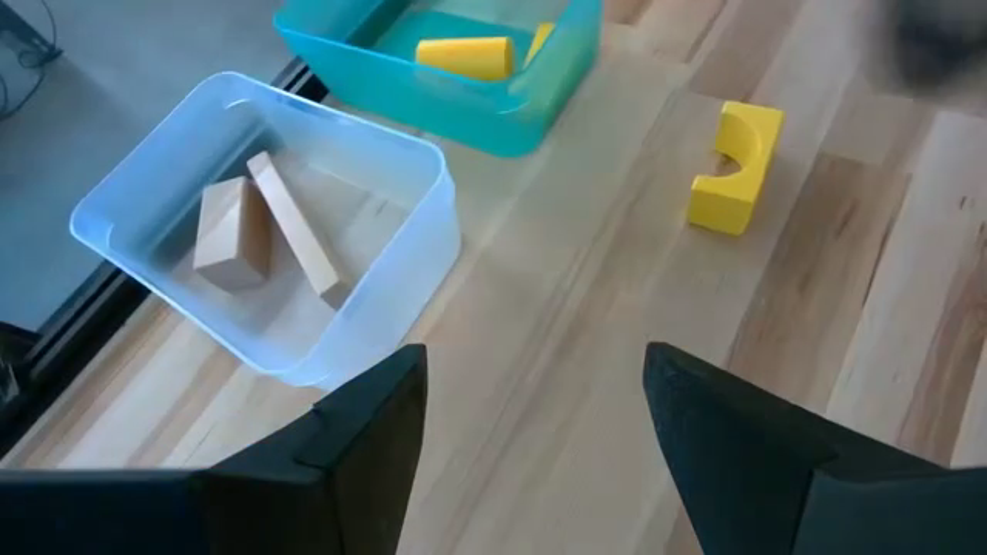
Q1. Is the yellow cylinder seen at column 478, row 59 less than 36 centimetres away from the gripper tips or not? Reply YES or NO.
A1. YES

